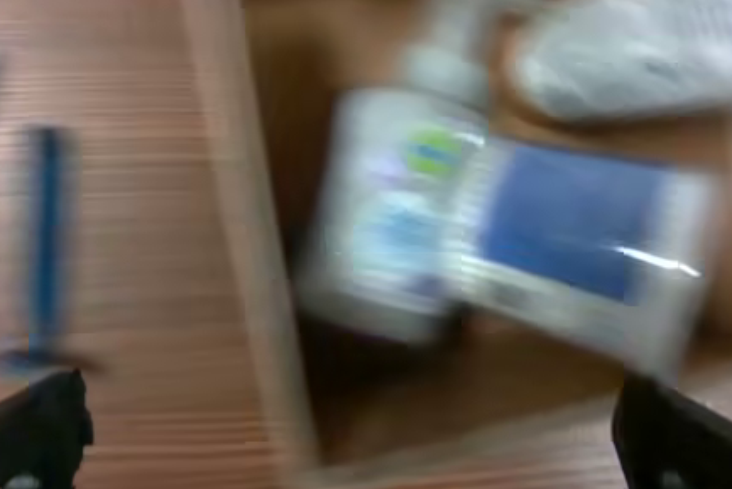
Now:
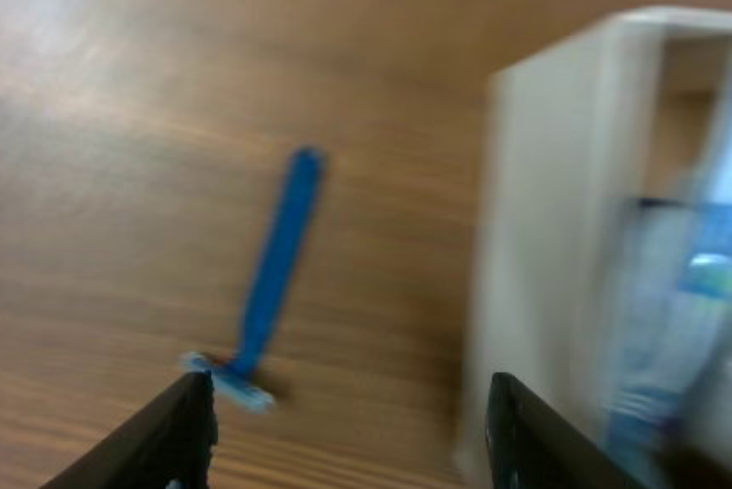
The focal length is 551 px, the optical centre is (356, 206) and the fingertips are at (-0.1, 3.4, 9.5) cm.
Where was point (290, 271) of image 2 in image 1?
[57, 247]
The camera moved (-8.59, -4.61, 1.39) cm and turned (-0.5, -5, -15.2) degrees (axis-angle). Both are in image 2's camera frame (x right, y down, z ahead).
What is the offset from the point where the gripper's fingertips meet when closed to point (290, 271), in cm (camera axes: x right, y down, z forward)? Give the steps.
Same point in image 1: (57, 247)
Lens distortion: small
Without the rotation = (57, 247) rotated by (0.5, 5, 15.2) degrees = (116, 170)
Disparity in x = 116 - 290 = -174 px
Pixels from centre = 116 - 356 = -240 px
Depth = (focal length · move right - pixels from centre · move ahead) / disparity = (551 · (-8.59) - (-240) · 1.39) / (-174) = (-4733.09 - (-333.6)) / (-174) = -4399.49 / (-174) = 25.3 cm
Right of the camera = (x - centre x) · depth / focal length = (290 - 356) · 25.3 / 551 = -3.0 cm
Down from the camera = (y - centre y) · depth / focal length = (271 - 206) · 25.3 / 551 = 3.0 cm
Offset = (right, down, depth) - fingertips = (-3.0, 3.0, 25.3) - (-0.1, 3.4, 9.5) = (-2.9, -0.4, 15.8) cm
Would closing now pinch that exact spot? no
